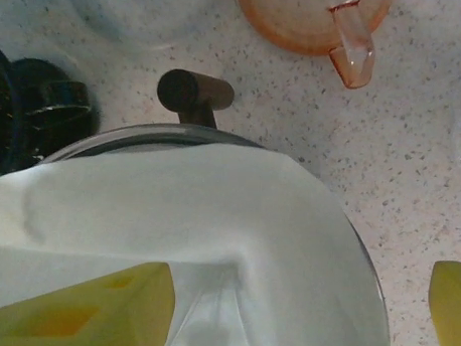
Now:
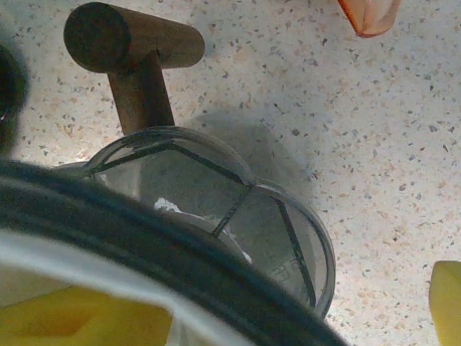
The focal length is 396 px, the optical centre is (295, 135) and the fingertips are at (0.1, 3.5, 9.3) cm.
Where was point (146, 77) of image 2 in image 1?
[204, 116]
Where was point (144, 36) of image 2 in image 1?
[205, 89]
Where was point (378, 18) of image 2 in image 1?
[358, 77]
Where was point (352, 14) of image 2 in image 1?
[342, 72]
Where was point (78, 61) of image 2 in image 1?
[164, 105]
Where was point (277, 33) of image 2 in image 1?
[288, 85]
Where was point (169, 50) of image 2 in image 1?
[217, 98]
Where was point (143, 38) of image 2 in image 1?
[204, 91]
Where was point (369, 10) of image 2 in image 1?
[352, 71]
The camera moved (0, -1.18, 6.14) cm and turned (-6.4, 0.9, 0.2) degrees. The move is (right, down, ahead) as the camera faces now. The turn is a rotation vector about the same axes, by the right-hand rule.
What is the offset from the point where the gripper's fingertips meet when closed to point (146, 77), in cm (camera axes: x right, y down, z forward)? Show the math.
In image 1: (204, 116)
Lens distortion: small
With the camera's turn undone = (204, 116) rotated by (6.4, -0.9, -0.2) degrees = (196, 71)
Parallax in x = 196 − 146 = 50 px
Pixels from centre = 196 − 295 = -99 px
Depth = (focal length × move right − pixels from centre × move ahead) / parallax = (396 × 0 − (-99) × 6.14) / 50 = (0 − (-607.86)) / 50 = 607.86 / 50 = 12.2 cm
Right of the camera = (x − centre x) × depth / focal length = (146 − 295) × 12.2 / 396 = -4.6 cm
Down from the camera = (y − centre y) × depth / focal length = (77 − 135) × 12.2 / 396 = -1.8 cm
Offset = (right, down, depth) − fingertips = (-4.6, -1.8, 12.2) − (0.1, 3.5, 9.3) = (-4.7, -5.3, 2.9) cm
Between the fingers? no
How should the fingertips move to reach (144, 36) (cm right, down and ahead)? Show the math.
In image 1: (205, 89)
Lens distortion: small
With the camera's turn undone = (205, 89) rotated by (6.4, -0.9, -0.2) degrees = (196, 43)
Parallax in x = 196 − 144 = 52 px
Pixels from centre = 196 − 295 = -99 px
Depth = (focal length × move right − pixels from centre × move ahead) / parallax = (396 × 0 − (-99) × 6.14) / 52 = (0 − (-607.86)) / 52 = 607.86 / 52 = 11.7 cm
Right of the camera = (x − centre x) × depth / focal length = (144 − 295) × 11.7 / 396 = -4.5 cm
Down from the camera = (y − centre y) × depth / focal length = (36 − 135) × 11.7 / 396 = -2.9 cm
Offset = (right, down, depth) − fingertips = (-4.5, -2.9, 11.7) − (0.1, 3.5, 9.3) = (-4.6, -6.4, 2.4) cm
Between the fingers? no
